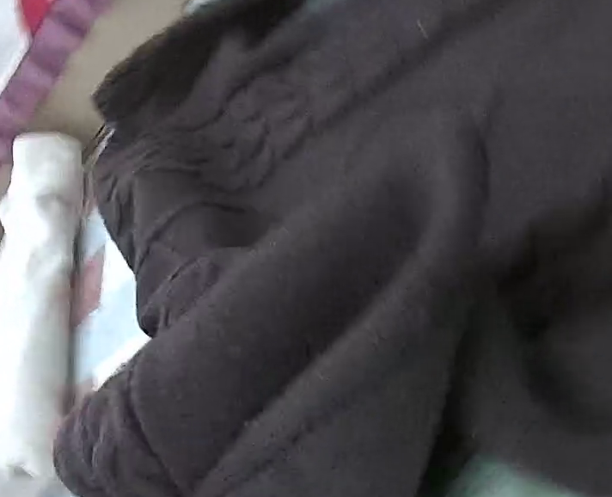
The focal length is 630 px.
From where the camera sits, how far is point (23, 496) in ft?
1.588

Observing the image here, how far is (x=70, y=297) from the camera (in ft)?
1.843

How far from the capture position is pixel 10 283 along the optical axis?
53.5cm

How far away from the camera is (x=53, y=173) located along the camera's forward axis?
0.635 meters

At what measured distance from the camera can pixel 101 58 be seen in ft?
2.052

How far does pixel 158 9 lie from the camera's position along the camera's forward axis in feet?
1.895
